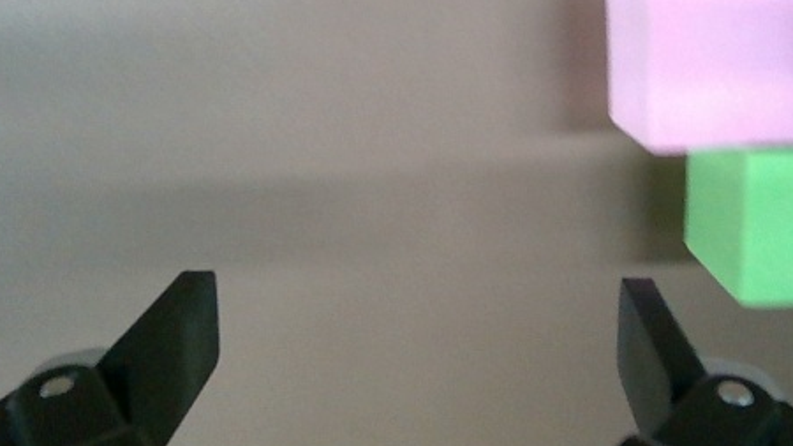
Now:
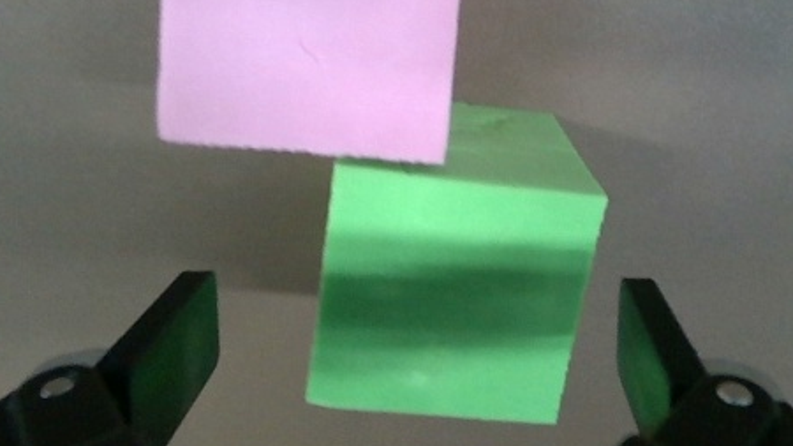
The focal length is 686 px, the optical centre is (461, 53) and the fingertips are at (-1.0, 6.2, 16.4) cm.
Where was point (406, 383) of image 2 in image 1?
out of view
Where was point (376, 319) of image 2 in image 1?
[779, 244]
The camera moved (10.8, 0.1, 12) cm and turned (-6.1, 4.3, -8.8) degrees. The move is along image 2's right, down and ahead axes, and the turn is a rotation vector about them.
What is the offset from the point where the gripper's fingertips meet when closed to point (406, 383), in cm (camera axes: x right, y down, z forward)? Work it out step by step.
In image 1: out of view, so can't triangulate
Depth by eye: about 15.5 cm
Right of the camera = (x - centre x) * depth / focal length = (406 - 461) * 15.5 / 686 = -1.2 cm
Down from the camera = (y - centre y) * depth / focal length = (383 - 53) * 15.5 / 686 = 7.5 cm
Offset = (right, down, depth) - fingertips = (-1.2, 7.5, 15.5) - (-1.0, 6.2, 16.4) = (-0.2, 1.3, -0.9) cm
Between the fingers? maybe
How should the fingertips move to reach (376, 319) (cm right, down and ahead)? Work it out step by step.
In image 1: (779, 244)
Lens distortion: small
Corrected for the turn = (779, 244) rotated by (6.1, -4.3, 8.8) degrees = (686, 203)
Disparity in x = 686 - 376 = 310 px
Pixels from centre = 686 - 461 = 225 px
Depth = (focal length * move right - pixels from centre * move ahead) / disparity = (686 * 10.8 - 225 * 12) / 310 = (7408.8 - 2700) / 310 = 4708.8 / 310 = 15.2 cm
Right of the camera = (x - centre x) * depth / focal length = (376 - 461) * 15.2 / 686 = -1.9 cm
Down from the camera = (y - centre y) * depth / focal length = (319 - 53) * 15.2 / 686 = 5.9 cm
Offset = (right, down, depth) - fingertips = (-1.9, 5.9, 15.2) - (-1.0, 6.2, 16.4) = (-0.9, -0.3, -1.2) cm
Between the fingers? yes
